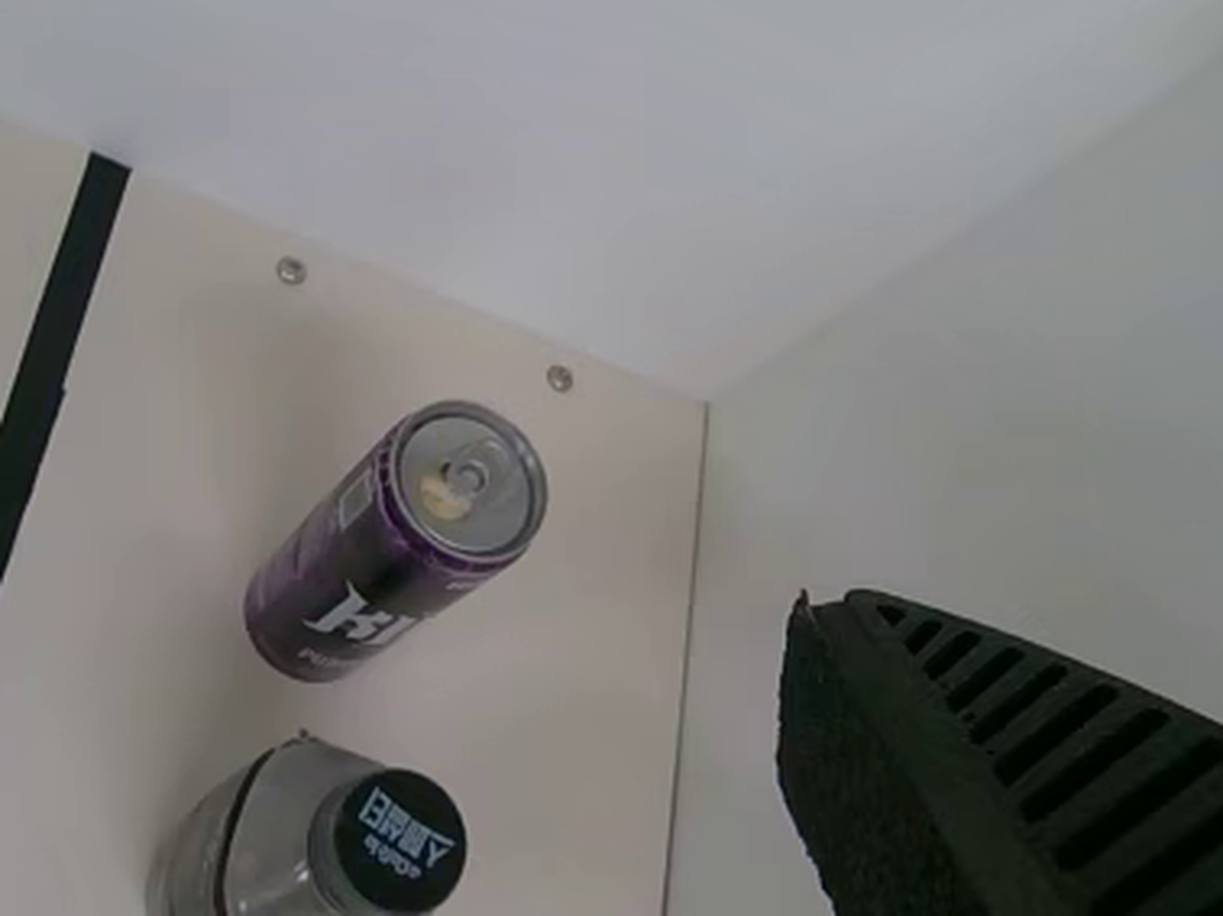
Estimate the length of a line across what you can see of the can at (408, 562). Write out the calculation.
Actual size: about 5.3 cm
Edge pixels: (334, 488), (449, 603)
Size in the image = sqrt((449 - 334)^2 + (603 - 488)^2) = 163 px
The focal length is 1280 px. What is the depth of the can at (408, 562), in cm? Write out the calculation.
Depth = focal length * actual size / size in the image = 1280 * 5.3 / 163 = 41.6 cm
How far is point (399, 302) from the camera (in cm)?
59.5
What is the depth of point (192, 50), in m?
0.493
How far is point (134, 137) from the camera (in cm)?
54.2
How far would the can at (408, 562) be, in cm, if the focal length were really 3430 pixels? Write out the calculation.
Depth = focal length * actual size / size in the image = 3430 * 5.3 / 163 = 111.5 cm
